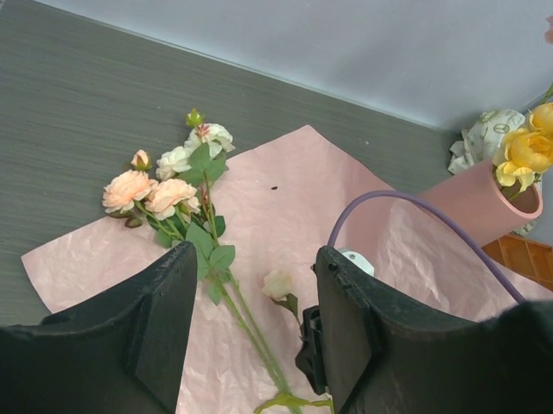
How far is the spot at pixel [482, 301] away from the spot at pixel [99, 80]? Use cm. Return JSON.
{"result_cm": 65.0}
how about the spot at pixel [156, 78], is it farther than 200 centimetres from the camera
Return JSON.
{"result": false}
Is the spot at pixel [200, 32] at less than 90 centimetres from the camera? Return JSON.
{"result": true}
Please tell me the depth of the spot at pixel [328, 84] as seen from the camera. Use cm. Return JSON.
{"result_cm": 82.9}
Please tell me the depth of the spot at pixel [68, 153] as seen from the camera. Use cm. Return JSON.
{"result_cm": 52.5}
